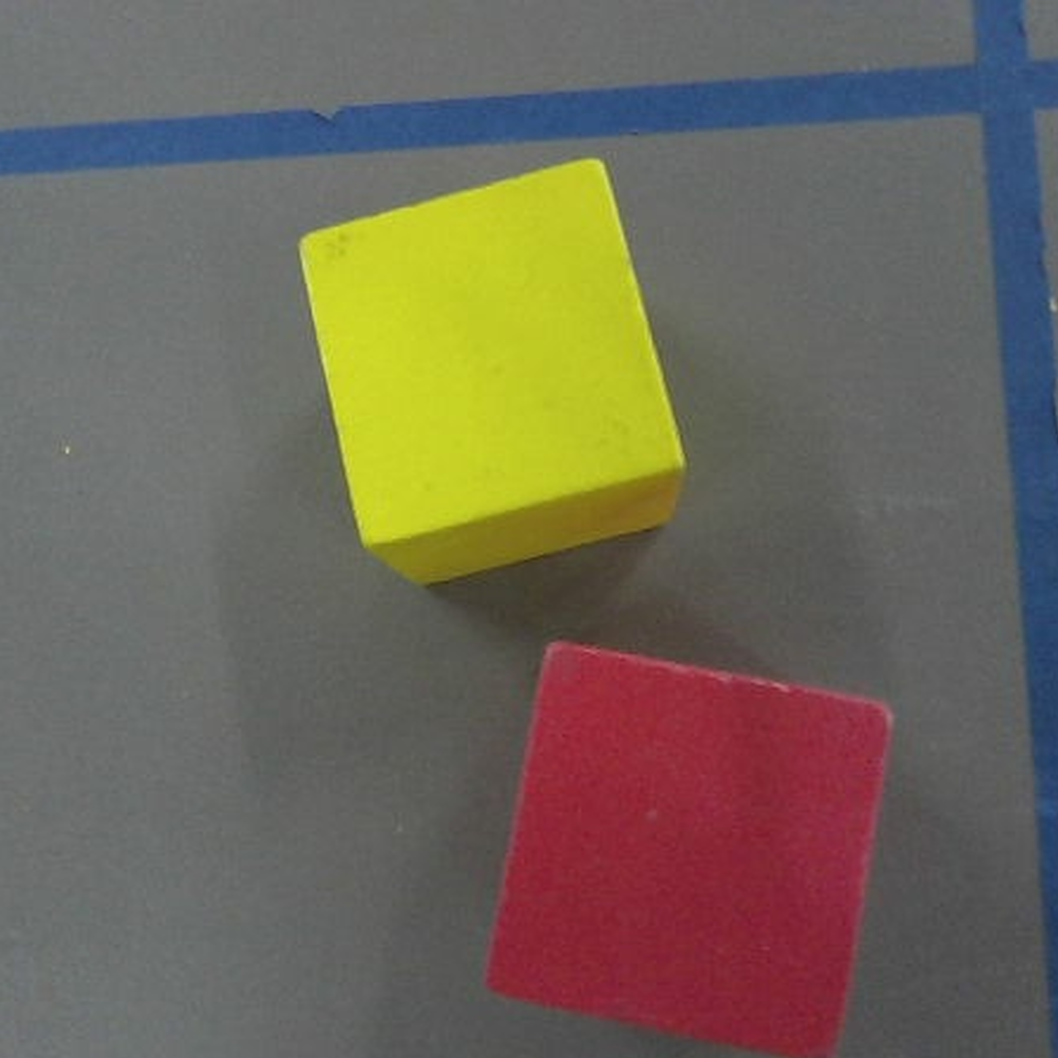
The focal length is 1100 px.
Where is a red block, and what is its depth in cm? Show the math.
Pixel: (690, 844)
Endpoints: (658, 1027), (723, 674)
Apparent size = √((723 - 658)² + (1027 - 674)²) = 359 px
Physical size ≈ 5.1 cm
Distance = focal length × physical size / apparent size = 1100 × 5.1 / 359 = 15.6 cm
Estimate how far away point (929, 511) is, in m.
0.207
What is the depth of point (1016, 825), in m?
0.200
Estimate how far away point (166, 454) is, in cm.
22.1
